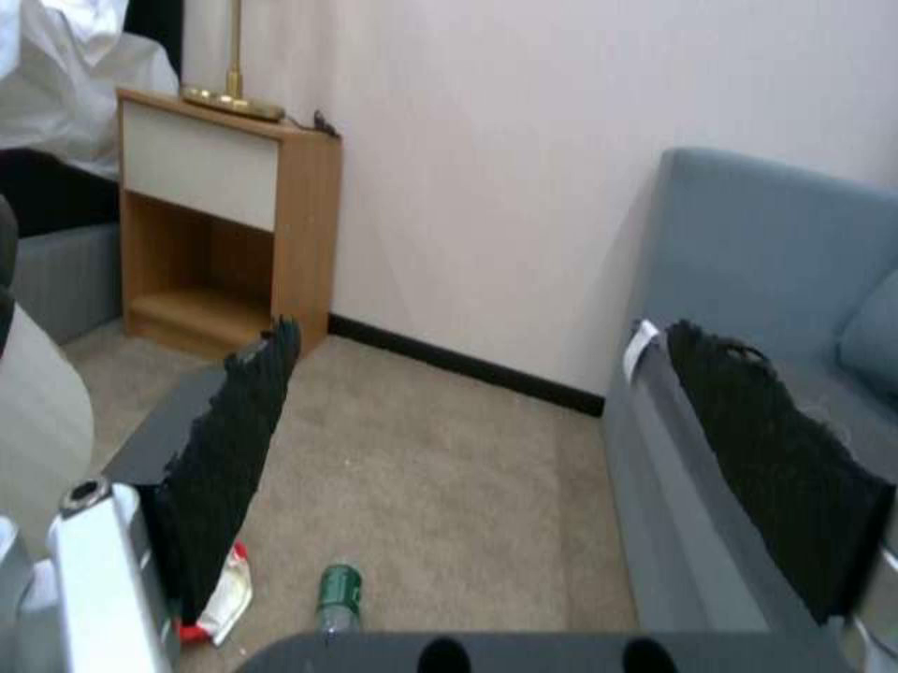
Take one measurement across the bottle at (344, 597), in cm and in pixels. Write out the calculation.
Physical size ~ 5.4 cm
Opposite edges: (317, 596), (360, 598)
Apparent size = sqrt((360 - 317)**2 + (598 - 596)**2) = 43 px
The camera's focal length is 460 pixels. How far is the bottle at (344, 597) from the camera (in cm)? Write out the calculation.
Distance = focal length * physical size / apparent size = 460 * 5.4 / 43 = 57.8 cm
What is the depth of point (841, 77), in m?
1.03
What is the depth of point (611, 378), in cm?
122.4
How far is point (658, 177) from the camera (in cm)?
112.8
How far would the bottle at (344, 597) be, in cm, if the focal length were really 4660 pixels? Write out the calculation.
Distance = focal length * physical size / apparent size = 4660 * 5.4 / 43 = 585.2 cm
